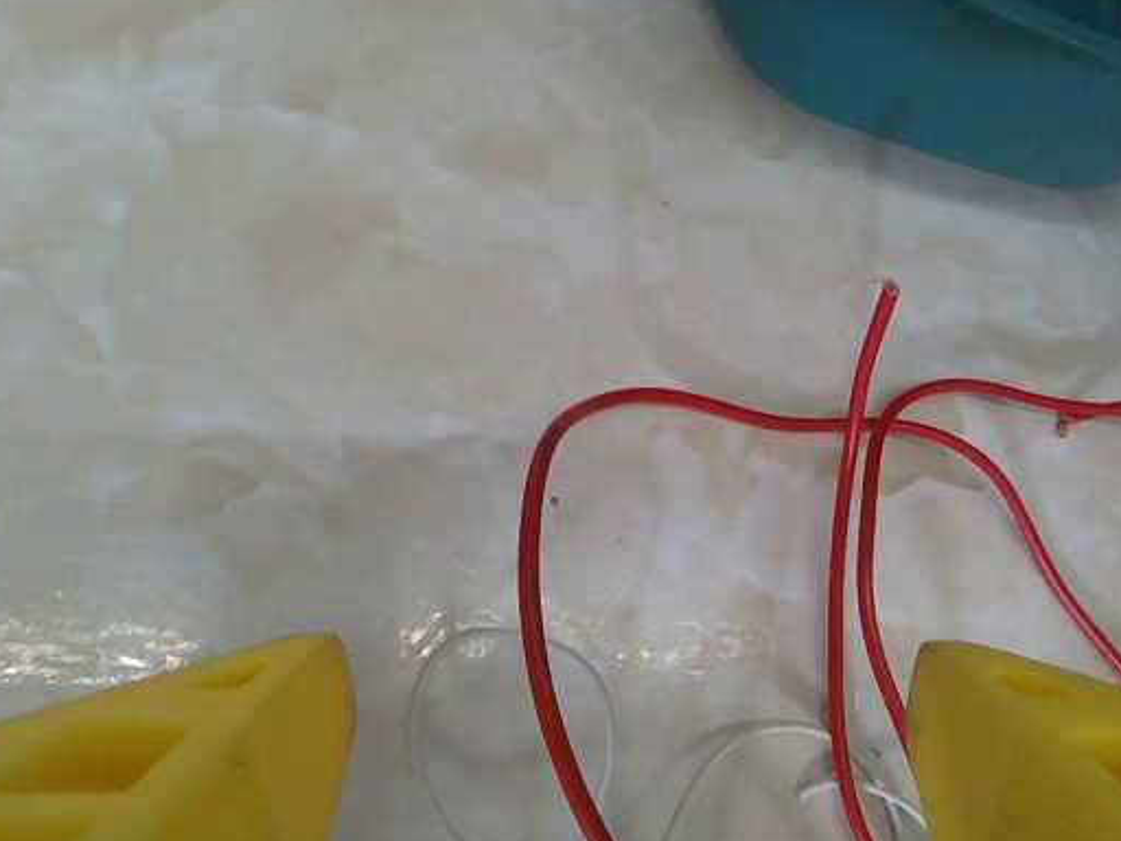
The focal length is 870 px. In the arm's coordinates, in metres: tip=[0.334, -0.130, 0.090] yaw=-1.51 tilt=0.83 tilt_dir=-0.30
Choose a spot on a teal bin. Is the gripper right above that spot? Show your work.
Teal bin: pixel (1060, 68)
Spot straight below the gripper: (482, 662)
Error right in the image ~ 0.096 m
Error up in the image ~ 0.112 m
Image right, in the arm's axes = (cos(yaw), sin(yaw)) = (cos(-1.51), sin(-1.51)) = (0.061, -0.998)
Image up, in the arm's axes = (-sin(yaw), cos(yaw)) = (0.998, 0.061)
Move = error right * image right + error up * image up = 0.096 * (0.061, -0.998) + 0.112 * (0.998, 0.061) = (0.118, -0.089) m
Goal = tip + move = (0.334, -0.130) + (0.118, -0.089) = (0.452, -0.219) m
Distance to move = sqrt(0.118**2 + (-0.089)**2) = 0.148 m
Lined up (within 0.02 m)? 0.148 >= 0.02, so no
